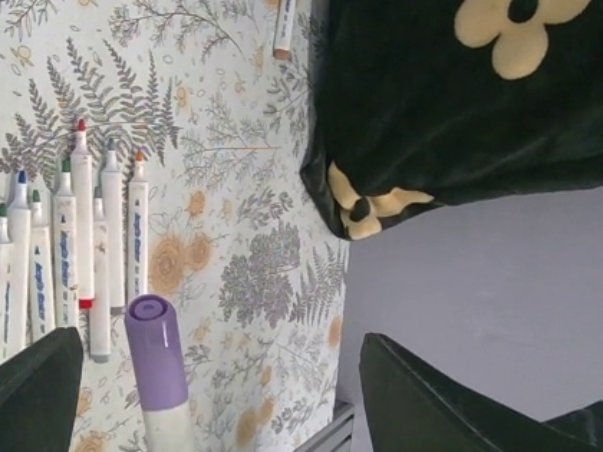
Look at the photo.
Q: the depth at the surface at (66, 13)? Reply in plain English.
A: 339 mm from the camera.
Q: From where the camera stands, is the surface at (25, 223) or the purple cap seen at (150, 353) closer? Reply in plain English.
A: The nearer one is the purple cap seen at (150, 353).
Q: Determine whether the surface at (417, 350) is located at a distance greater than 380 mm from the camera. Return a boolean.
A: True
Q: Of the surface at (396, 395) and the surface at (302, 340), which lies nearer to the camera? Reply in plain English.
A: Closer: the surface at (396, 395)
